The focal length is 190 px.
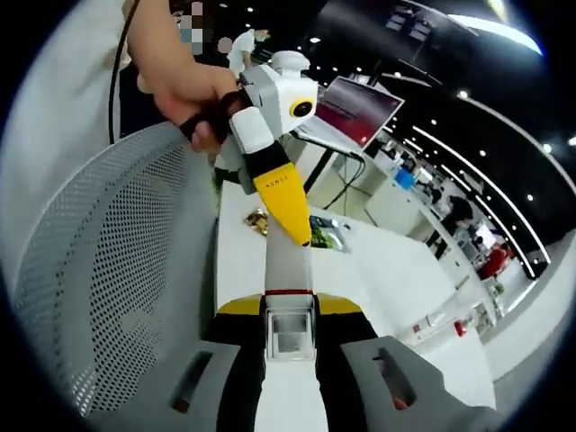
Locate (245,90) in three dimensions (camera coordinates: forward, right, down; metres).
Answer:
(0.131, -0.037, -0.101)

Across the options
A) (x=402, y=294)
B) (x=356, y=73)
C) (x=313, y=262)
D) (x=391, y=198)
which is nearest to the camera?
(x=313, y=262)

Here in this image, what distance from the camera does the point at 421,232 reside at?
8.876ft

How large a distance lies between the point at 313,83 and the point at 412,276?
64.3 cm

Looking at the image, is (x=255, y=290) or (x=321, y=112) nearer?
(x=255, y=290)

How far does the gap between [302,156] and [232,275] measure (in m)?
1.856

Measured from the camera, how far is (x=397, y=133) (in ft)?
15.894

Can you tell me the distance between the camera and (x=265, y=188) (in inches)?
4.51

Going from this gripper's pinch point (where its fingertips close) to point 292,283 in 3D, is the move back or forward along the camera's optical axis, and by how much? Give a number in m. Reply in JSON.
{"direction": "back", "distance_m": 0.023}

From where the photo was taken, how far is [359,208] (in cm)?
303.7

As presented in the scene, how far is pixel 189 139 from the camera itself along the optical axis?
0.533 feet

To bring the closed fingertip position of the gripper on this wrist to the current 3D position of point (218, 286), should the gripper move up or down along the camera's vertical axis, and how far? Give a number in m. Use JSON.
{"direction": "down", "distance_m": 0.042}

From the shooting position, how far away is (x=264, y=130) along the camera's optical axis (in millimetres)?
119

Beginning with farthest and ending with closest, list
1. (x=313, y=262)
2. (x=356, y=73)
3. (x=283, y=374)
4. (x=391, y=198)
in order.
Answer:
(x=356, y=73) > (x=391, y=198) > (x=313, y=262) > (x=283, y=374)

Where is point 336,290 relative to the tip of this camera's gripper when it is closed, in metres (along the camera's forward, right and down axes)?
(0.199, 0.075, 0.089)

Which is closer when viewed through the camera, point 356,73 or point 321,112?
point 321,112

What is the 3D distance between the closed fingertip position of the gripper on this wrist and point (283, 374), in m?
0.148

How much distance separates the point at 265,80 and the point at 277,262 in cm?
15.0

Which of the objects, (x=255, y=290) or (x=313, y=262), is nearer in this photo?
(x=255, y=290)

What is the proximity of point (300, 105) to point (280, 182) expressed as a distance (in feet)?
0.339

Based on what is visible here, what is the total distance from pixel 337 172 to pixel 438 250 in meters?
2.792

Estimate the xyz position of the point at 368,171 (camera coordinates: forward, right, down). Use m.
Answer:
(3.535, 1.581, -0.830)

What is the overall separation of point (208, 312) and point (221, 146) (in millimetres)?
196

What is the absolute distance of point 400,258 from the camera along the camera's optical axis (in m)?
0.577

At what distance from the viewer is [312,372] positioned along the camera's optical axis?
183 mm

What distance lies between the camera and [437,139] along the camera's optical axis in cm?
380.3

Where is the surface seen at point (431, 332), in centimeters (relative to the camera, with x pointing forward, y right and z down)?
(24.6, 28.8, 24.4)
